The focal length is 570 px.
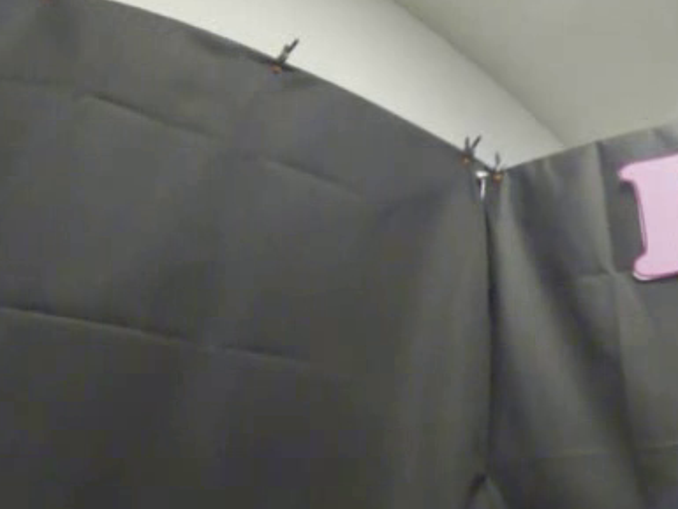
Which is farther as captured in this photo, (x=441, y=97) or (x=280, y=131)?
(x=441, y=97)

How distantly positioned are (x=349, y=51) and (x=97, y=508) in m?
1.902

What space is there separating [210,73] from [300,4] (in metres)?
1.054

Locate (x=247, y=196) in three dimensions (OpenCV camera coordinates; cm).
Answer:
(-18.3, -13.2, 109.8)

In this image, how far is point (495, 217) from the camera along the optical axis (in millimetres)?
1551

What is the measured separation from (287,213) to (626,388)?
81.9 cm

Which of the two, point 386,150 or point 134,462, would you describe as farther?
point 386,150

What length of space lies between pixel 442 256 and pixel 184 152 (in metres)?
0.721

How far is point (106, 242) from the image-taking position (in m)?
0.874

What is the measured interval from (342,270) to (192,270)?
0.344 meters

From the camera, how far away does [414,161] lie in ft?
4.919

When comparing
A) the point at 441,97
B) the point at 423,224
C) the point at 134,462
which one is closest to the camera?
the point at 134,462

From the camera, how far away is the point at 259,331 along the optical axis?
3.261 feet

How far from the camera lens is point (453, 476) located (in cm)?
110.0

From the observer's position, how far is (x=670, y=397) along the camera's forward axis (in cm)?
94.9

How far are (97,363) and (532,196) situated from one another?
118.9cm

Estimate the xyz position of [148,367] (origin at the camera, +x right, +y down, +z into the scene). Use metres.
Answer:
(-0.305, 0.172, 0.836)

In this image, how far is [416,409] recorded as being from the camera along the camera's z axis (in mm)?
1129

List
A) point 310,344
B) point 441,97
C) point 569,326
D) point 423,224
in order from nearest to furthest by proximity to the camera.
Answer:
point 310,344, point 569,326, point 423,224, point 441,97

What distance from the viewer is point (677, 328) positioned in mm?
1009

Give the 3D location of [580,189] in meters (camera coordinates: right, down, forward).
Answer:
(0.613, -0.215, 1.389)

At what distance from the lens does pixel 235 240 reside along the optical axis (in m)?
1.042

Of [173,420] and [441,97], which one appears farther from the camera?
[441,97]
